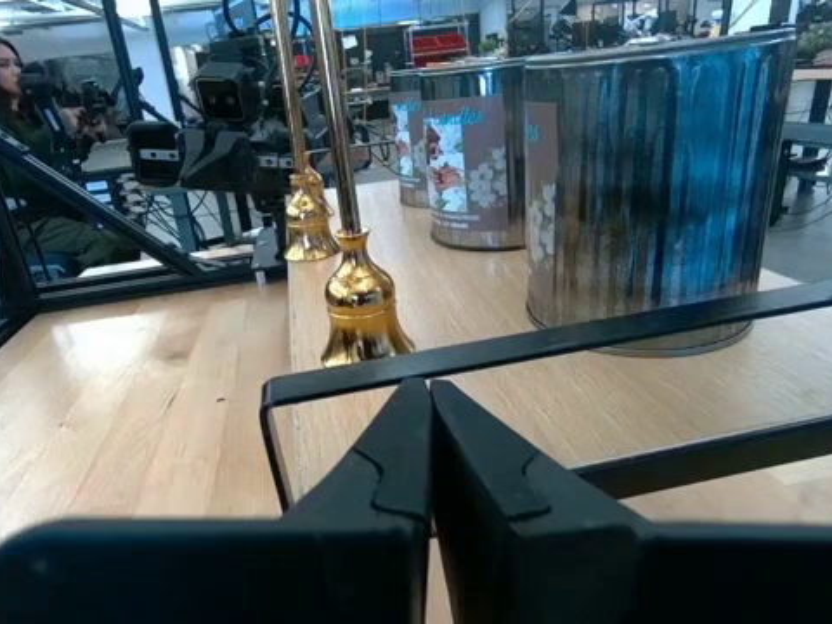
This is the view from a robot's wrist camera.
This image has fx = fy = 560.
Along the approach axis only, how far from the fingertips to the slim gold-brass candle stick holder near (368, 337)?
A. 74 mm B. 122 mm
A. 74 mm
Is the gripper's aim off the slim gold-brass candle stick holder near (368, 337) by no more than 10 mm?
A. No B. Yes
A. No
